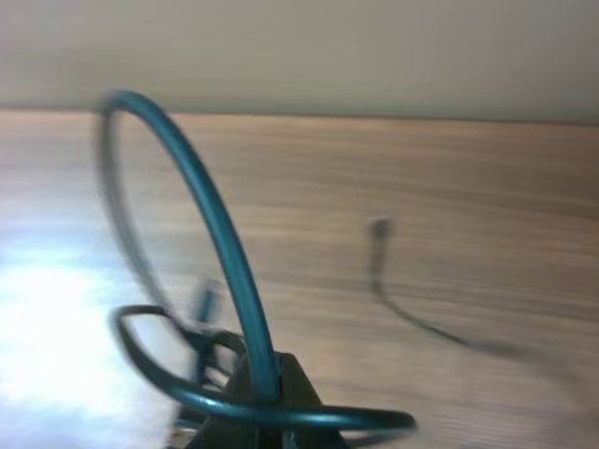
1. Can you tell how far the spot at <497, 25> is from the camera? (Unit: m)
0.422
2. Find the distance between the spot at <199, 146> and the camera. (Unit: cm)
53.0
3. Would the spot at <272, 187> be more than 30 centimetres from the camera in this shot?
yes
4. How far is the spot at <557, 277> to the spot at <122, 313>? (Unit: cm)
47.2
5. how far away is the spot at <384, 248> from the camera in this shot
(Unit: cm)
46.4
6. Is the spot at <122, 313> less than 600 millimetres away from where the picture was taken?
yes
